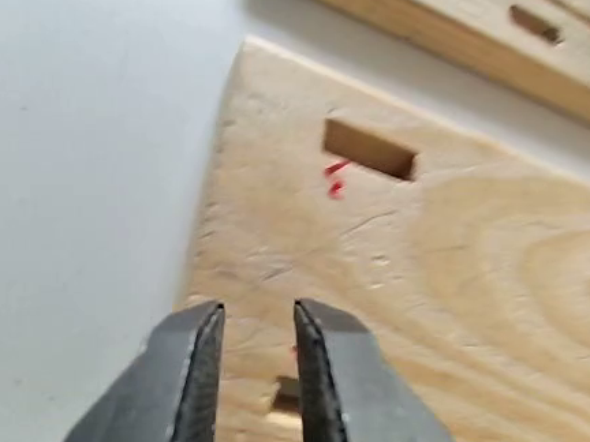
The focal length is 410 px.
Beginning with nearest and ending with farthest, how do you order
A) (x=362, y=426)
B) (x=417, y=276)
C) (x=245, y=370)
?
(x=362, y=426)
(x=245, y=370)
(x=417, y=276)

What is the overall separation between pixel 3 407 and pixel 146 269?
56 mm

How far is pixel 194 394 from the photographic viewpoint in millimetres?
61

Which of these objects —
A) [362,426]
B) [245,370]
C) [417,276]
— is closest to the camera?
[362,426]

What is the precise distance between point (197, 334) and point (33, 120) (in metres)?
0.098

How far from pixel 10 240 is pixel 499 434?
0.540 feet

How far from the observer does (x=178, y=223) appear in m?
0.133

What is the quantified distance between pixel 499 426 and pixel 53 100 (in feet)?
0.580

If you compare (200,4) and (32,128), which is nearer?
(32,128)

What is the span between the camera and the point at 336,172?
13.4 cm

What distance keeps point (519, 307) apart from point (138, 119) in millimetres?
143

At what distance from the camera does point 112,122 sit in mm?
135

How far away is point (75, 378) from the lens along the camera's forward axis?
112mm

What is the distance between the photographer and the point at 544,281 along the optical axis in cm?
15.4

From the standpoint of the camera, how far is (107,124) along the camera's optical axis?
0.439 ft

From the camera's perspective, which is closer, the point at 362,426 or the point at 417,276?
the point at 362,426

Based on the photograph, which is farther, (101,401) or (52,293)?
(52,293)

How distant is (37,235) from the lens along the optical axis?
0.389 ft

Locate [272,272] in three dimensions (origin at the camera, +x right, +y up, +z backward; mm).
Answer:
(-6, -15, -117)

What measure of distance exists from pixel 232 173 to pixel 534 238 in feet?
0.365

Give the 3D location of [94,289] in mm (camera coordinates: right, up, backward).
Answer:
(-61, -21, -120)

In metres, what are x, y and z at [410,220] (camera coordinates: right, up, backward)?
(0.037, 0.000, -0.140)

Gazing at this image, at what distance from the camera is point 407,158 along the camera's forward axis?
15.2cm
